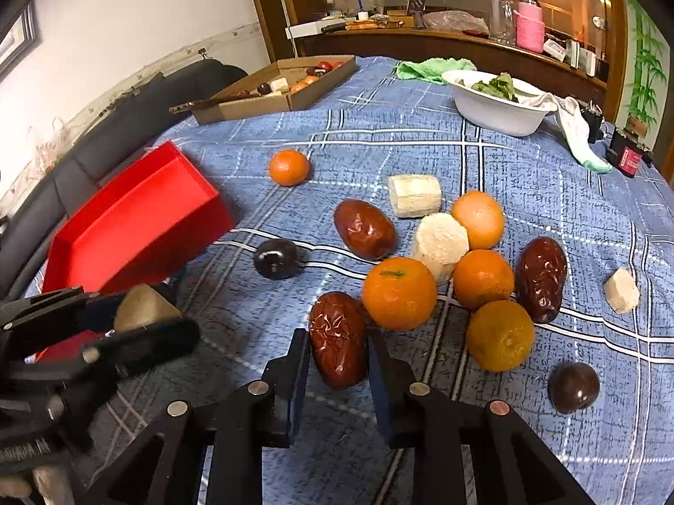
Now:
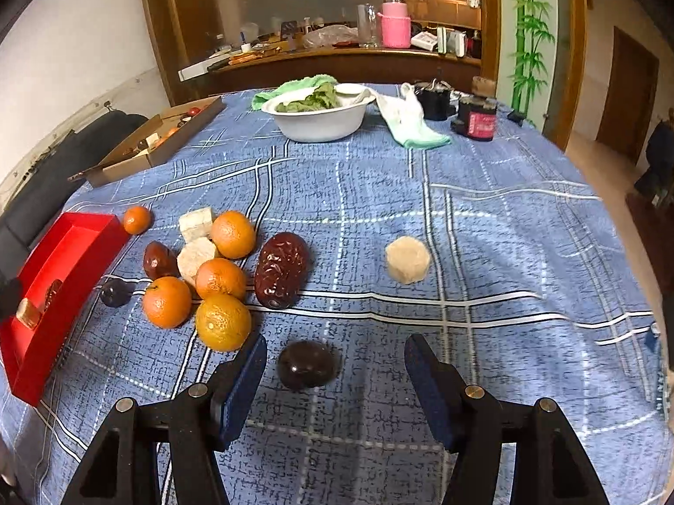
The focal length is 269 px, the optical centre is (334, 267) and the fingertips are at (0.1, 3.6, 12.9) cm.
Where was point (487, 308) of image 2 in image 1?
[661, 346]
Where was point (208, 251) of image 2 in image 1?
[459, 235]
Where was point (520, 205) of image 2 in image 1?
[669, 256]
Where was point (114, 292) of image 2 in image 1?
[285, 259]
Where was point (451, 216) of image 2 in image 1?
[645, 257]
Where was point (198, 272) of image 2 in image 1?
[462, 262]
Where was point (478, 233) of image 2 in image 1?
[658, 278]
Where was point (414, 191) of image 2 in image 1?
[624, 225]
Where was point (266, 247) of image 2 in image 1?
[535, 251]
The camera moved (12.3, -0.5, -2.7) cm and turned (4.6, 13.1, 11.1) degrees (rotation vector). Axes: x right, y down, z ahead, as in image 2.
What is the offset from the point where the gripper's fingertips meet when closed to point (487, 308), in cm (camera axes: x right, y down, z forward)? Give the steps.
In image 1: (661, 346)
Lens distortion: too large to triangulate
Estimated depth ≈ 14.1 cm
Right of the camera ≈ 9.2 cm
Down from the camera ≈ 2.5 cm
From the fingertips = (right, down, depth) - fingertips = (9.2, 2.5, 14.1) - (0.1, 3.6, 12.9) = (9.1, -1.1, 1.2) cm
Between the fingers? no
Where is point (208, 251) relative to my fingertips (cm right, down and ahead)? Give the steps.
In image 1: (459, 235)
Lens distortion: too large to triangulate
Estimated depth ≈ 17.7 cm
Right of the camera ≈ -9.0 cm
Down from the camera ≈ -1.1 cm
From the fingertips = (right, down, depth) - fingertips = (-9.0, -1.1, 17.7) - (0.1, 3.6, 12.9) = (-9.1, -4.7, 4.8) cm
Between the fingers? no
